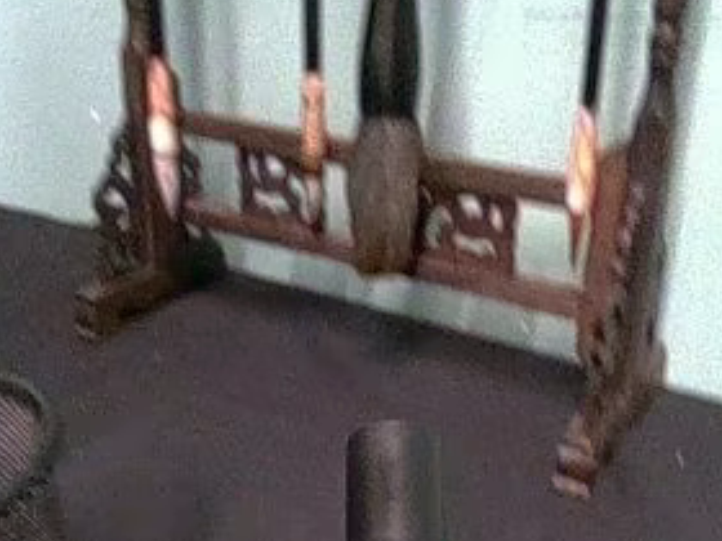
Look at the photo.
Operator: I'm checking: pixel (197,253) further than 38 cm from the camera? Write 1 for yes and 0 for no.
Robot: 1
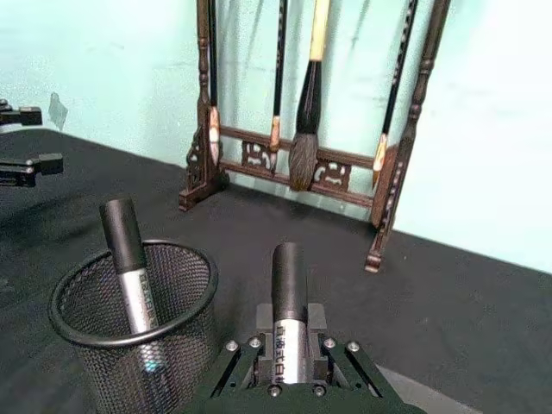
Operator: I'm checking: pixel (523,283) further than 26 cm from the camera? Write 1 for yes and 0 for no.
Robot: 1
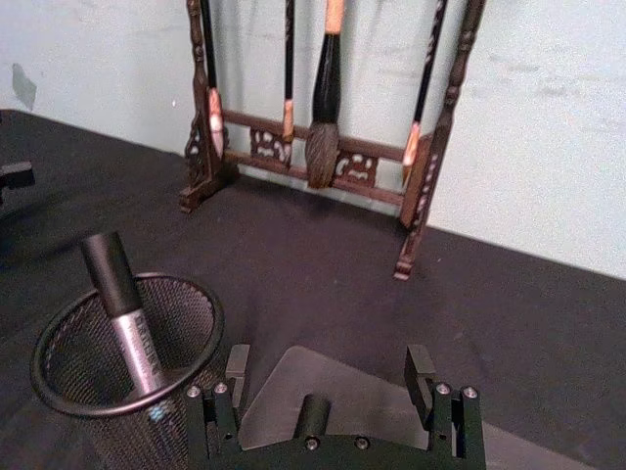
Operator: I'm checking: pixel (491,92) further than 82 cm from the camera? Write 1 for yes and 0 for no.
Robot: 0
